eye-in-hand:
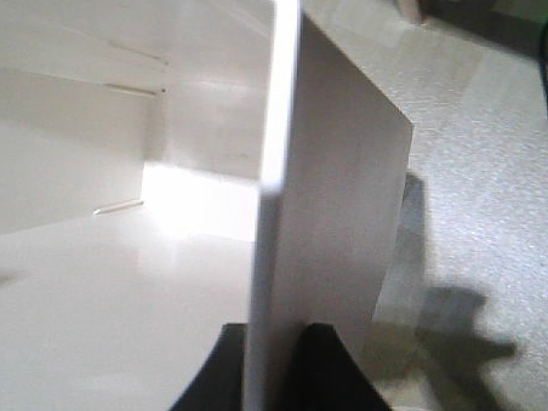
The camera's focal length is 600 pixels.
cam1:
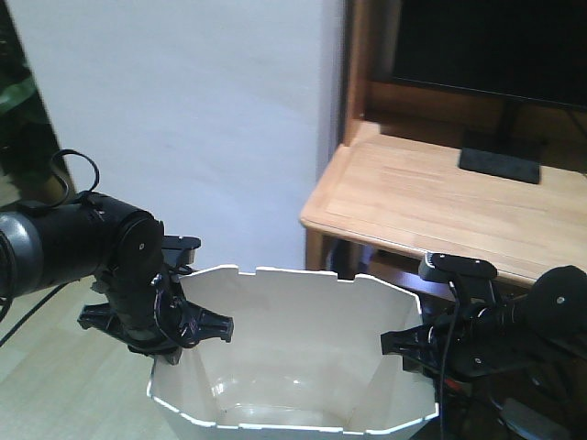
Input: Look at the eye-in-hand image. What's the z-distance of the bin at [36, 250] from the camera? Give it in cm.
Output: Roughly 44.1 centimeters.
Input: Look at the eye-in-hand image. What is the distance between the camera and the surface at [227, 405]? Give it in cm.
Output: Roughly 8.4 centimeters.
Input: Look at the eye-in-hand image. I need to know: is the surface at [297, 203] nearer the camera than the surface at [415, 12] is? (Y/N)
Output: Y.
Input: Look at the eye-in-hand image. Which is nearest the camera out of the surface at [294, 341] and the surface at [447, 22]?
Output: The surface at [294, 341].
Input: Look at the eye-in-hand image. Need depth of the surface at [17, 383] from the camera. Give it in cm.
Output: Roughly 28.5 centimeters.
